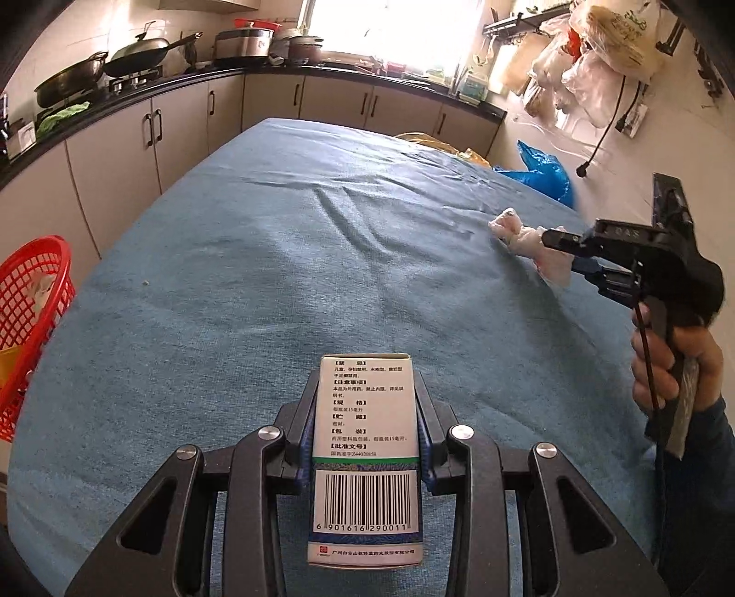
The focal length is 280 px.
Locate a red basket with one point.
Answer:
(32, 316)

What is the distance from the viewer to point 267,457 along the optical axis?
6.9 cm

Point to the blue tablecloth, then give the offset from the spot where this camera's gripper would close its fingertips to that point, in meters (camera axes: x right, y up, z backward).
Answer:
(275, 275), offset (-0.056, 0.053, -0.038)

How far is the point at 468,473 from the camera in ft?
0.20

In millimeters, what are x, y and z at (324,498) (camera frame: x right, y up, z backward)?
(-12, -58, -69)

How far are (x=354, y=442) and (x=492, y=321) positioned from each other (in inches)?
5.68

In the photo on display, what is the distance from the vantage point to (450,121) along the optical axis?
122.5 cm

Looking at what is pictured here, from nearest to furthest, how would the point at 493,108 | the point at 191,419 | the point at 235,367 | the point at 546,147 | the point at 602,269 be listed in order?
the point at 191,419
the point at 235,367
the point at 602,269
the point at 546,147
the point at 493,108

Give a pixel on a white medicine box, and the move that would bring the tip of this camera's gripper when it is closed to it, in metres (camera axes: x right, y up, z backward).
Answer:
[366,454], offset (0.001, -0.012, 0.051)

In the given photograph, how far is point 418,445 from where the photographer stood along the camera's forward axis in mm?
82

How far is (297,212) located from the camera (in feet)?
0.72

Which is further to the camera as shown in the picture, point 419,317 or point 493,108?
point 493,108

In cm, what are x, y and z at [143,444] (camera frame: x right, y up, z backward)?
(-9.9, -6.2, -8.5)

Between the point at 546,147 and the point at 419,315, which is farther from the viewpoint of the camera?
the point at 546,147

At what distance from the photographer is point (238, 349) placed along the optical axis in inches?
5.15

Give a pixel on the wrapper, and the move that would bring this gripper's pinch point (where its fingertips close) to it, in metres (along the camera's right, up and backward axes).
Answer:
(528,241), offset (0.155, 0.095, -0.100)

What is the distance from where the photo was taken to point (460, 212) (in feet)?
0.96

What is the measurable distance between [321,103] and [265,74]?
0.38 meters

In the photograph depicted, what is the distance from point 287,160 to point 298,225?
5.41 inches

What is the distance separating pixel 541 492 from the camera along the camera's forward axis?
0.05 meters

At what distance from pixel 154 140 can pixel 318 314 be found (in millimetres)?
1089
